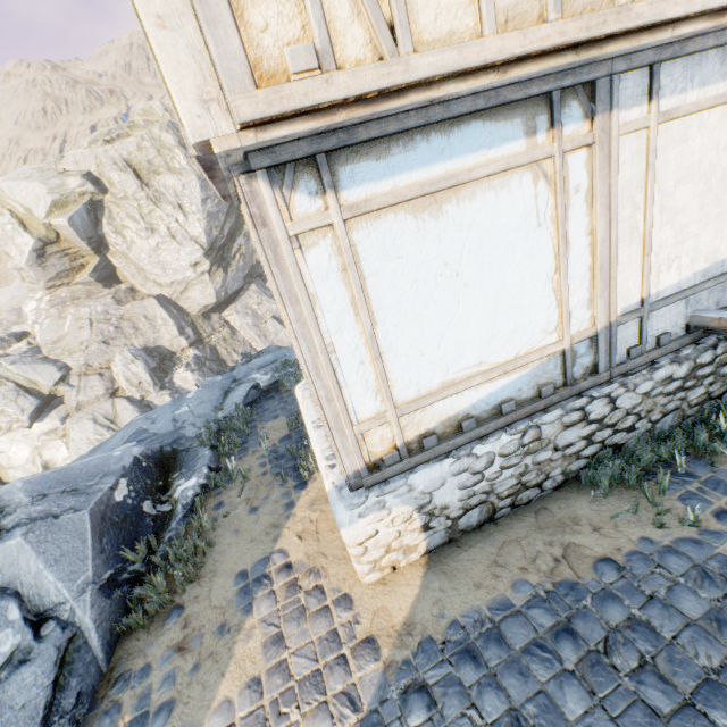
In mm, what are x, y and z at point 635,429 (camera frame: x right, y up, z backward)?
(3172, -775, -4238)

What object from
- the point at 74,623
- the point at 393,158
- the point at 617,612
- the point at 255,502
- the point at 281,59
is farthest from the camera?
the point at 255,502

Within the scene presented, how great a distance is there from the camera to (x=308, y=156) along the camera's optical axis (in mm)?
2504

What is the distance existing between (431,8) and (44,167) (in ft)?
132

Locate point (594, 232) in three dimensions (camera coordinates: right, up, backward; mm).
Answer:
(2181, 1238, -3430)

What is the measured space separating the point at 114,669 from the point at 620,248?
660 centimetres

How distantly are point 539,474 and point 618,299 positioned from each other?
80.2 inches

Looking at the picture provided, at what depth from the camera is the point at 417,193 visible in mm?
2816

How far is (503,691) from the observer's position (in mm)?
2721

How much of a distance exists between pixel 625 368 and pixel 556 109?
2.78 metres

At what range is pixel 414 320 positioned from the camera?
320cm

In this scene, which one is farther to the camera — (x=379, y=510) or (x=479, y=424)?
(x=479, y=424)

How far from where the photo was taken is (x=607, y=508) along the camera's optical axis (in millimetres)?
3807

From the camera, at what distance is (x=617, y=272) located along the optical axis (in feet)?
12.1

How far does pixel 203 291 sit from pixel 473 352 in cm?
3112

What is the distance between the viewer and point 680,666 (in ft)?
8.48

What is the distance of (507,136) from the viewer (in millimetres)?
2914

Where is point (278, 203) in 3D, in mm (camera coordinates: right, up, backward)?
(-601, 1134, -2582)

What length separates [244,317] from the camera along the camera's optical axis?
105ft

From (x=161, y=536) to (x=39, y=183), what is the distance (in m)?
34.8

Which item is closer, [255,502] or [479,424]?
[479,424]

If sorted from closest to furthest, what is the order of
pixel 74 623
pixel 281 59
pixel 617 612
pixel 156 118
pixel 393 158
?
pixel 281 59 < pixel 393 158 < pixel 617 612 < pixel 74 623 < pixel 156 118

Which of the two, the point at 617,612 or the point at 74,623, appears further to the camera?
the point at 74,623
